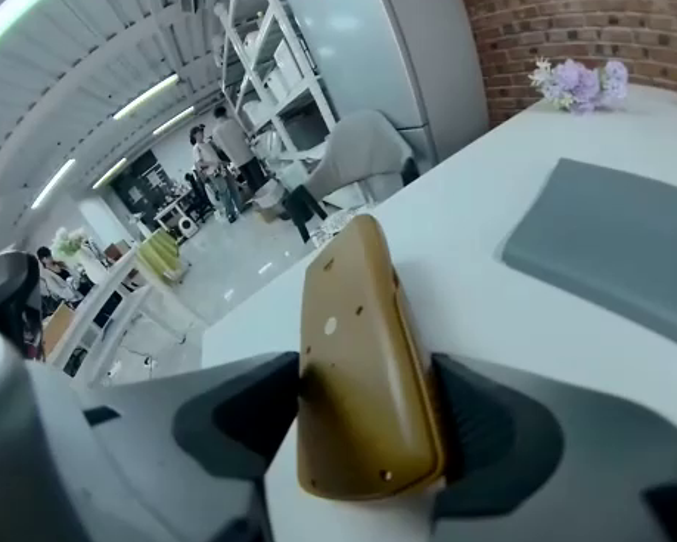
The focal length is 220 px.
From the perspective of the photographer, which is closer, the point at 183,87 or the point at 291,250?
the point at 291,250

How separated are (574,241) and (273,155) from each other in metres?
3.013

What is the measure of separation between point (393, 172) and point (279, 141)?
2.127 meters

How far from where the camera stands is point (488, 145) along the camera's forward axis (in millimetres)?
252

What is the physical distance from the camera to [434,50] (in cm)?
54.8

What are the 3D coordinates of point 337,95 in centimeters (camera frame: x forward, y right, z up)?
(90.7, -2.8, 85.9)

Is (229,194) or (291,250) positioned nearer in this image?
(291,250)

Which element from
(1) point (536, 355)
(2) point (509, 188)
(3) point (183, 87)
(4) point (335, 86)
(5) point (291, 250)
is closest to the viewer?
(1) point (536, 355)

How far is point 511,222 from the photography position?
0.496 ft

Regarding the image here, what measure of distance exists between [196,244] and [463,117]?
14.278ft

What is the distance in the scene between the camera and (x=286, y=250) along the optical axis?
210.1 cm

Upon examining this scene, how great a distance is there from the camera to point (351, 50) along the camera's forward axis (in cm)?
63.2

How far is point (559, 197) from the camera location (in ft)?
0.414

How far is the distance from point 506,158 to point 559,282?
0.200 meters

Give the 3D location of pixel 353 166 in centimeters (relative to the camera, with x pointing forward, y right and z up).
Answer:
(94.0, 6.0, 47.3)

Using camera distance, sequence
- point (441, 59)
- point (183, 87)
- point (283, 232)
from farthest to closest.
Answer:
1. point (183, 87)
2. point (283, 232)
3. point (441, 59)

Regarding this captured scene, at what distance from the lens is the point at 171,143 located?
409.9 centimetres

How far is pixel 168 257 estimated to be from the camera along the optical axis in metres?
2.726

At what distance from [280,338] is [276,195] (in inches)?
92.28

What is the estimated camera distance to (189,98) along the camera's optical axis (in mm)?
3859

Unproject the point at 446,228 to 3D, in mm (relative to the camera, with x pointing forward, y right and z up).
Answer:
(187, 98, 38)

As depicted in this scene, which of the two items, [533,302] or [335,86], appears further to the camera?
[335,86]

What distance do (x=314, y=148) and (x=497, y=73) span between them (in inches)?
55.54
